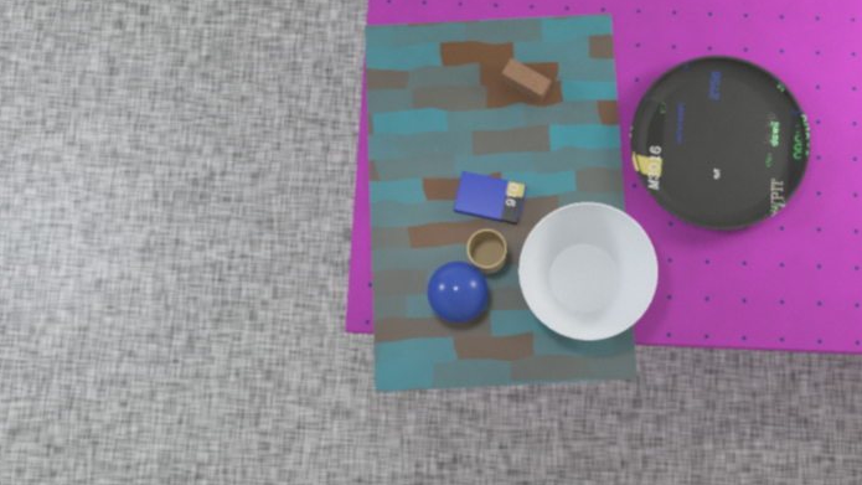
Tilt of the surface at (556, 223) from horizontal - 65 deg
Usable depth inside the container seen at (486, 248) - 5.0 cm
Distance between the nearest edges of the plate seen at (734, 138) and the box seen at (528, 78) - 10.1 cm
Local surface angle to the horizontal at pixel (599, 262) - 0 deg
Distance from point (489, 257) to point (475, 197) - 6.9 cm
